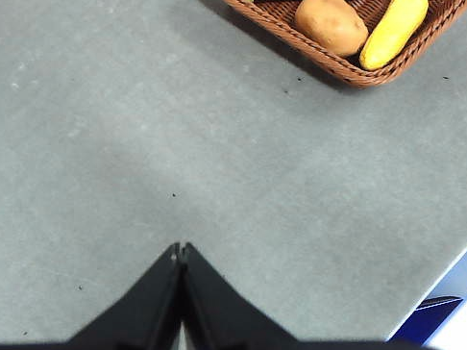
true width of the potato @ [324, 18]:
60 millimetres.
